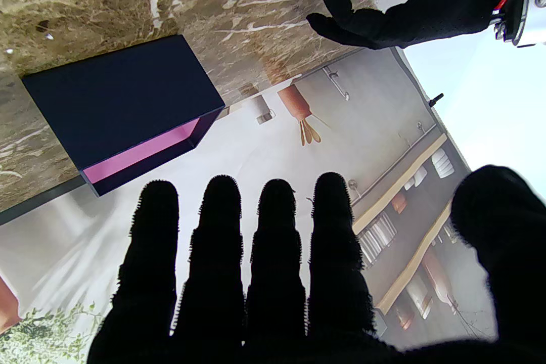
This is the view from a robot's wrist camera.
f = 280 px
[request] From this photo, how wide is the container located at x=121, y=96?
(a) 0.12m (b) 0.28m (c) 0.19m
[reply] a
[request] What is the distance between the camera and the container located at x=121, y=96?
(a) 0.21m (b) 0.12m
[reply] a
